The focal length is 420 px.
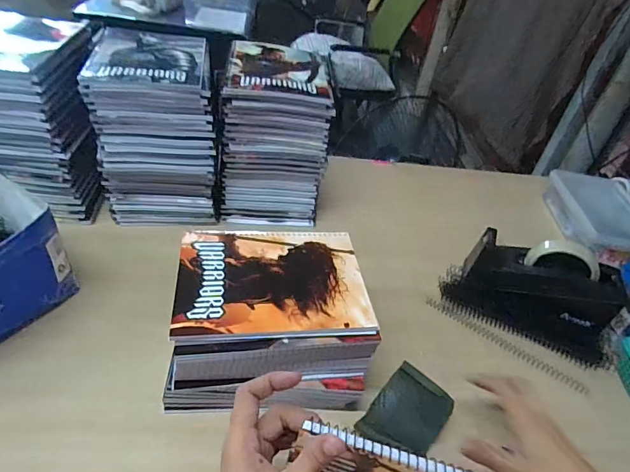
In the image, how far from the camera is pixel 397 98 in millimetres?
2667

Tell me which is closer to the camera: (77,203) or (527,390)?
(527,390)

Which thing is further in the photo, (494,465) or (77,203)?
(77,203)

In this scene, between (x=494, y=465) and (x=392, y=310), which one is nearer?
(x=494, y=465)

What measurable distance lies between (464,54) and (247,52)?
1369mm

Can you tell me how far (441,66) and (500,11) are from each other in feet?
1.595

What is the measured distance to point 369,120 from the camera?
9.189ft

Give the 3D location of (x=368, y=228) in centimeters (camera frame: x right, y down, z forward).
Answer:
(9.6, -1.4, 75.0)

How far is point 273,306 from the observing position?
41.8cm

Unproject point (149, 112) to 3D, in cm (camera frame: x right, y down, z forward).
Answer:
(-22.7, -17.0, 57.6)

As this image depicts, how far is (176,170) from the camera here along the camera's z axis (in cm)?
63.4

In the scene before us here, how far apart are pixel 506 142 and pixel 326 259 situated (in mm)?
1101

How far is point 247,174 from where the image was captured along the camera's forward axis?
2.204 ft

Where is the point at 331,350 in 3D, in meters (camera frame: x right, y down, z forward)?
(0.017, 0.114, 0.418)

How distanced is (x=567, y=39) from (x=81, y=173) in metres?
1.200

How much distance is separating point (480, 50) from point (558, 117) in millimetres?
639

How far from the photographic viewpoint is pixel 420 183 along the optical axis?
89.8 centimetres

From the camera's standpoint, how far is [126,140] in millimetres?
588

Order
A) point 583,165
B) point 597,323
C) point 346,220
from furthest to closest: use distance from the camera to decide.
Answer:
point 583,165 → point 346,220 → point 597,323

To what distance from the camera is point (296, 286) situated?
0.445 m

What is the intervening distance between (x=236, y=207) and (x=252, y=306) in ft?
1.052

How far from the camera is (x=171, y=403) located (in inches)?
17.73

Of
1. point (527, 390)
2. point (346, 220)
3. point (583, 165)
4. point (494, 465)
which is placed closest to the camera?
point (494, 465)
